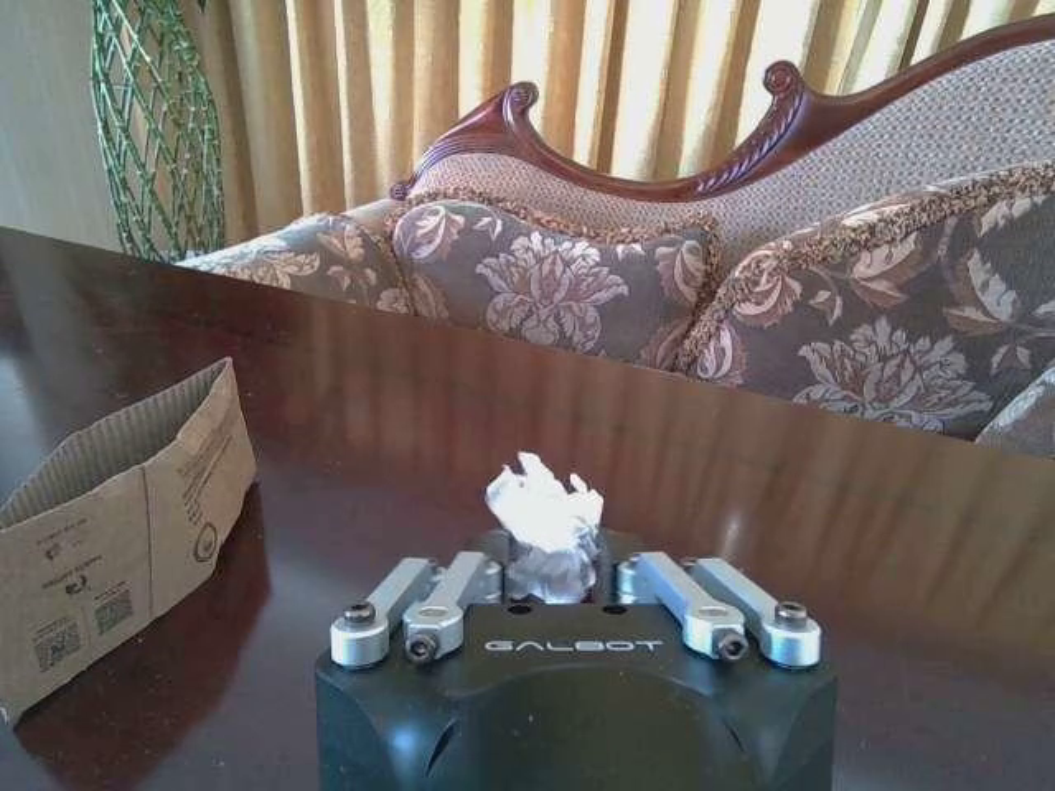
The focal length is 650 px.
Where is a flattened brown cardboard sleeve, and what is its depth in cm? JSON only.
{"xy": [124, 506], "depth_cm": 17.6}
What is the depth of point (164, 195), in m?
1.940
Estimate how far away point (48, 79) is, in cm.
217.2
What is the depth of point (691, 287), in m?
1.268
